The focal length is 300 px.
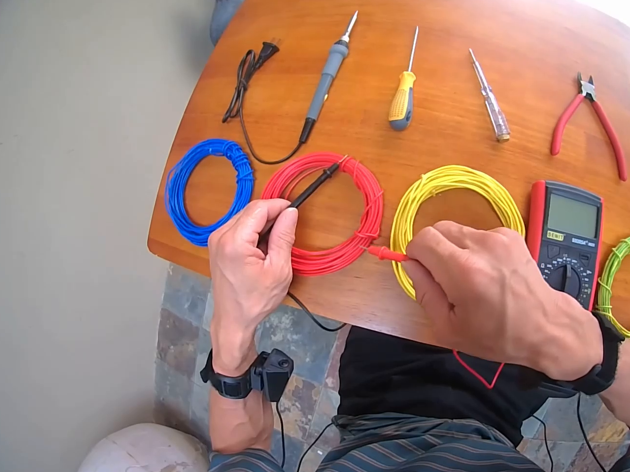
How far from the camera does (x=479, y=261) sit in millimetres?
154

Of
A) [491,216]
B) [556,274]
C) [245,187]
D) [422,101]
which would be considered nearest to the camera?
[556,274]

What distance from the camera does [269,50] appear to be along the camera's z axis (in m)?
0.363

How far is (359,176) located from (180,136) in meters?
0.300

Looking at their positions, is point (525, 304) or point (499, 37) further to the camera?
point (499, 37)

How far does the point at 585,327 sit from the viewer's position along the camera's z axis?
13.8cm

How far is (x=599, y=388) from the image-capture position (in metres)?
0.119

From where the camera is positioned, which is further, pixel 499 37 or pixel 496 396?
pixel 496 396

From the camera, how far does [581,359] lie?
12.8 cm

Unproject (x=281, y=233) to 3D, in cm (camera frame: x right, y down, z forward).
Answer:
(-3.1, -0.2, 28.1)

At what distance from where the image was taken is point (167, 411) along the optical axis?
4.065ft

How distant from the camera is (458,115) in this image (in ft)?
0.937

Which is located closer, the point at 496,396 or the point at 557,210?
the point at 557,210

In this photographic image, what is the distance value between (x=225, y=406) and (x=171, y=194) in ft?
0.929

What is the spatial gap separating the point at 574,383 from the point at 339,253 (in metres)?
0.246

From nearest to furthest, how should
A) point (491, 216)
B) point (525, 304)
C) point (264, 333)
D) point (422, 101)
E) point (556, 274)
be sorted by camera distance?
point (525, 304), point (556, 274), point (491, 216), point (422, 101), point (264, 333)

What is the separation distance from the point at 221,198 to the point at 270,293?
0.175 metres

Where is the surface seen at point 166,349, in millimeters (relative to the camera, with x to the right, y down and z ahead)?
(-757, 544, 1270)

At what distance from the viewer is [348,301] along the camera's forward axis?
1.013 feet

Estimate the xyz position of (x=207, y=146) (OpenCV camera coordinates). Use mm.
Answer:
(-146, -119, 369)

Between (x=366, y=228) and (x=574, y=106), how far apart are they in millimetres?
301

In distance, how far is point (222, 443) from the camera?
0.938 ft

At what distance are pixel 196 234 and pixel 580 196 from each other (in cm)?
44.0
